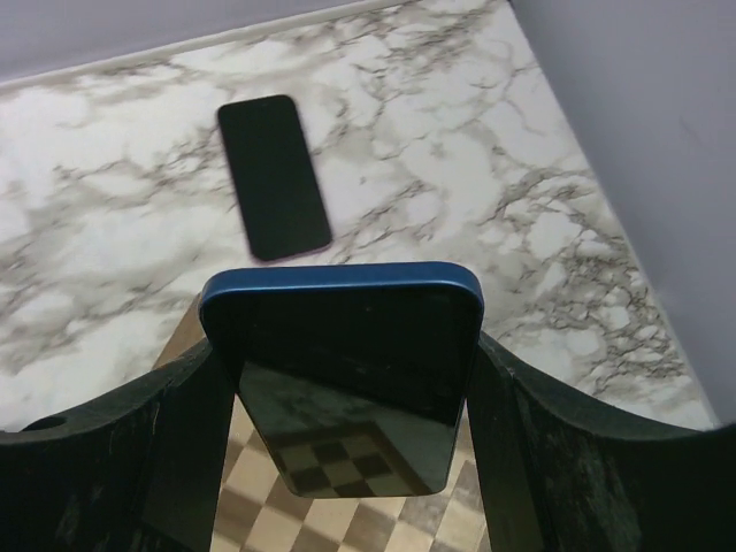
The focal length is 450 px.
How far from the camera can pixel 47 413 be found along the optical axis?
328 mm

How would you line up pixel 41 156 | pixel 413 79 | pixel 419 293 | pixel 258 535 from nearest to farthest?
pixel 419 293, pixel 258 535, pixel 41 156, pixel 413 79

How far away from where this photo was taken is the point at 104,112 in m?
0.382

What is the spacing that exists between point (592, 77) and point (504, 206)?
0.168 metres

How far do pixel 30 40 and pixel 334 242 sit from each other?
11.45 inches

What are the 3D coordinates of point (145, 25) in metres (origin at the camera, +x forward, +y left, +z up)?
(0.386, 0.195, 0.218)

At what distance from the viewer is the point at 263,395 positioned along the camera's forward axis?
134 millimetres

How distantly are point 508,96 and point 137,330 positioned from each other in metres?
0.402

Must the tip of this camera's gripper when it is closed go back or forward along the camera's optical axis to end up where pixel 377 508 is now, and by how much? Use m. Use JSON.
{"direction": "forward", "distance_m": 0.177}

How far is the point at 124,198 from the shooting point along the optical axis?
369mm

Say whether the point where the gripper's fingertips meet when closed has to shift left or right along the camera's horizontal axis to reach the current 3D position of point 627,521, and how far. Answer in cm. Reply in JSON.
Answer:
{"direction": "right", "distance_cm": 3.7}

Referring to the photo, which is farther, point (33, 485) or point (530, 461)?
point (530, 461)

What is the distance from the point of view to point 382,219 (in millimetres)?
400

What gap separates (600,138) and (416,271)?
1.427 ft

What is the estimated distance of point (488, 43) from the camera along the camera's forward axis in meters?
0.459

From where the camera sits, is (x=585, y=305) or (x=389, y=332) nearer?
(x=389, y=332)

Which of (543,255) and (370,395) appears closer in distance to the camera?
(370,395)

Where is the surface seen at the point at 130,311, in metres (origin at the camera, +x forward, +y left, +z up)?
(0.352, 0.189, -0.026)

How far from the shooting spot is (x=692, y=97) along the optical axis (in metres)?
0.368

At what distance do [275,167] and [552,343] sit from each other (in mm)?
288

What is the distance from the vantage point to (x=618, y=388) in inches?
15.82

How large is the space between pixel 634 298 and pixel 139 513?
44.9 cm

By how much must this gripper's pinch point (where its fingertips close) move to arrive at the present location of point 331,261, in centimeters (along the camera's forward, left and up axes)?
(23.5, 2.7, 3.4)

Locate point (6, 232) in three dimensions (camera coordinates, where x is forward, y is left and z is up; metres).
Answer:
(0.350, 0.286, 0.036)

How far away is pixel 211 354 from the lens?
0.396ft

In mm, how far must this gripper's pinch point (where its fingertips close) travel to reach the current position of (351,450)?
42

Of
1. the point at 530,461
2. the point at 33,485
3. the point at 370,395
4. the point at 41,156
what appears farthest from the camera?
the point at 41,156
